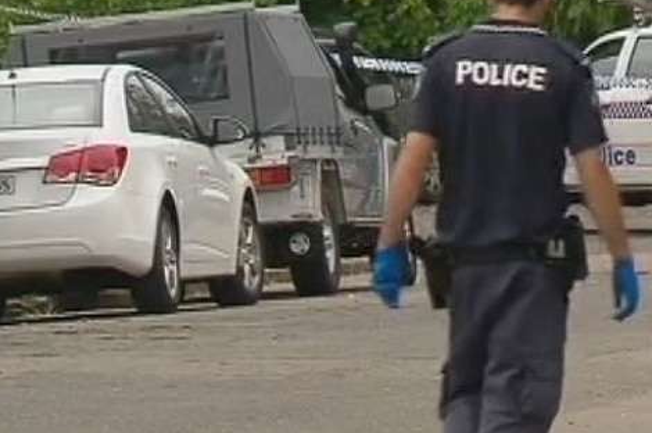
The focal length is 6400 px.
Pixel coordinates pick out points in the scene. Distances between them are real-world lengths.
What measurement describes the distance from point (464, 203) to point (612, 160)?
4117 cm

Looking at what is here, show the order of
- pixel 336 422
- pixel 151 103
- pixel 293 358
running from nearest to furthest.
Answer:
pixel 336 422 → pixel 293 358 → pixel 151 103

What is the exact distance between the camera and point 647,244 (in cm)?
5484

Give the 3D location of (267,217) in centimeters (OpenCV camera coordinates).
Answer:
(-39, 0, 4245)

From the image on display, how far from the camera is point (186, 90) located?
43.6 metres

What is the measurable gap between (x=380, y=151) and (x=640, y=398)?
17936 mm

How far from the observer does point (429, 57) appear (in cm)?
1702

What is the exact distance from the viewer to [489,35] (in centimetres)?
1689

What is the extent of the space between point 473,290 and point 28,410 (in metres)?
10.1

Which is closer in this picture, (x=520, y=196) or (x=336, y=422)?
(x=520, y=196)

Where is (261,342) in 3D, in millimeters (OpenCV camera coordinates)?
(-336, 654, 33316)

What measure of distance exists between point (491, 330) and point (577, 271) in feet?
0.93

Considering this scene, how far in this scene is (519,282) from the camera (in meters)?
16.9

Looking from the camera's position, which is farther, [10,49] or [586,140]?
[10,49]

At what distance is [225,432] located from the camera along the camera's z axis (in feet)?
83.5

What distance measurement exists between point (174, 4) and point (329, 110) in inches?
1228

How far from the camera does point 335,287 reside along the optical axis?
43844 mm

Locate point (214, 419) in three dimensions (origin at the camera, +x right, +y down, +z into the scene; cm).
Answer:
(-46, 83, 2627)

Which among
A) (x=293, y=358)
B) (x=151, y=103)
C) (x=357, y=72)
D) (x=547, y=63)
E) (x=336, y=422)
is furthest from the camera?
(x=357, y=72)

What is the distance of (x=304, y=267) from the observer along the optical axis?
142 ft

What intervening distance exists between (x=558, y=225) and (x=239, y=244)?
2281 cm

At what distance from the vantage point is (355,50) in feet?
181

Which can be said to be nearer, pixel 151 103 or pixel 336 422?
pixel 336 422
